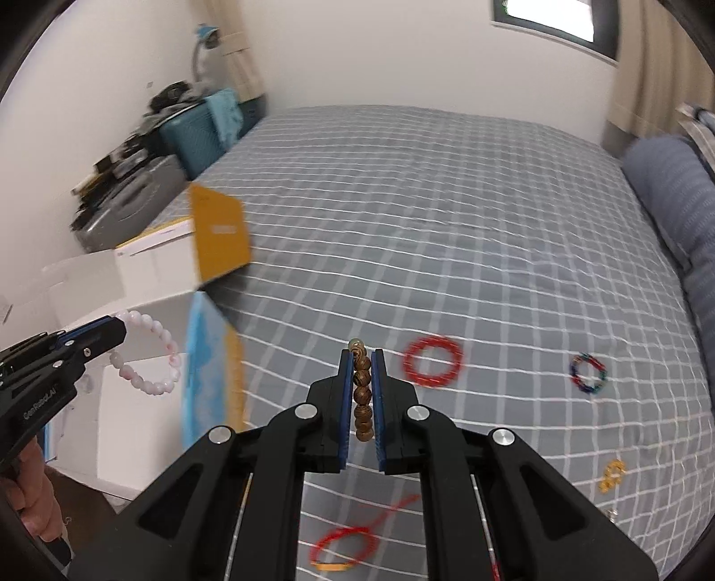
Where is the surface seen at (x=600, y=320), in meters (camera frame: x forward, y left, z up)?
(0.323, -0.382, -0.047)

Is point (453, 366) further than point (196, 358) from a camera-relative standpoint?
Yes

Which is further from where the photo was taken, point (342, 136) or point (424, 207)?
point (342, 136)

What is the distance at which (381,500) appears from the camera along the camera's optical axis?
0.221 m

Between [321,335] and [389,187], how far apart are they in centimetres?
40.1

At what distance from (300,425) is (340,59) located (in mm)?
1178

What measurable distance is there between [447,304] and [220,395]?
12.34 inches

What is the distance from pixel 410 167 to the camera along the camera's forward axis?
2.144 ft

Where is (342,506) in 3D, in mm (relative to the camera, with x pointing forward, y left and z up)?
(221, 24, -223)

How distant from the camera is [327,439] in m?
0.066

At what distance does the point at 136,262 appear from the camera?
0.439 m

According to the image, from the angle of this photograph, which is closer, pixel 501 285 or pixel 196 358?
pixel 196 358

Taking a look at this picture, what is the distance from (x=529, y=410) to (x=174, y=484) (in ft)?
1.107

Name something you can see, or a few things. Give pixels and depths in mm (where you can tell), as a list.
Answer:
- brown wooden bead bracelet [362, 393]
- red bead bracelet [433, 361]
- grey checked bed [447, 224]: 500 mm
- red string bracelet [344, 543]
- multicoloured bracelet [588, 373]

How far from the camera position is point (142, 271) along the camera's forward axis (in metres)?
0.446

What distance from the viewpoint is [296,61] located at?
2.678 feet

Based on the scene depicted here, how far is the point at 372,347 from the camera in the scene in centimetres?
34.1

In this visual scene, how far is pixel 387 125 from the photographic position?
79.6cm
